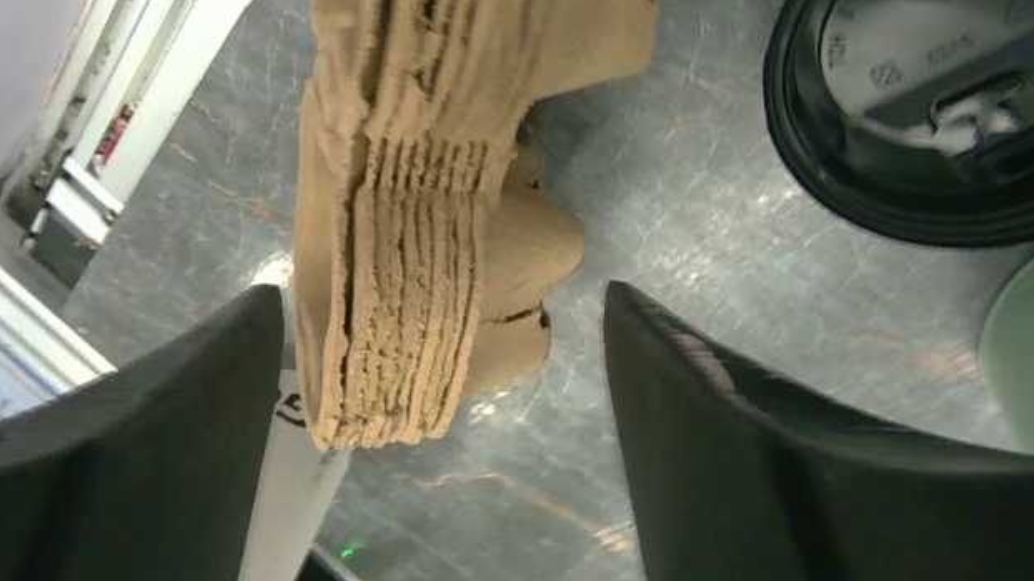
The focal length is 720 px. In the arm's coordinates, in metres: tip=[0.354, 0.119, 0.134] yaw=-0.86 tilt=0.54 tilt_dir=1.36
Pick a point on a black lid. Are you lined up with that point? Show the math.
Black lid: pixel (954, 55)
Spot straight below the gripper: (508, 198)
Error right in the picture ≈ 0.105 m
Error up in the picture ≈ 0.038 m
Picture right, in the arm's axes = (cos(yaw), sin(yaw)) = (cos(-0.86), sin(-0.86)) = (0.652, -0.758)
Picture up, in the arm's axes = (-sin(yaw), cos(yaw)) = (0.758, 0.652)
Move = error right × picture right + error up × picture up = 0.105 × (0.652, -0.758) + 0.038 × (0.758, 0.652) = (0.097, -0.055) m
Target = tip + move = (0.354, 0.119) + (0.097, -0.055) = (0.451, 0.064) m
Length of the move = √(0.097² + (-0.055)²) = 0.112 m
Lined up (within 0.02 m)? 0.112 ≥ 0.02, so no
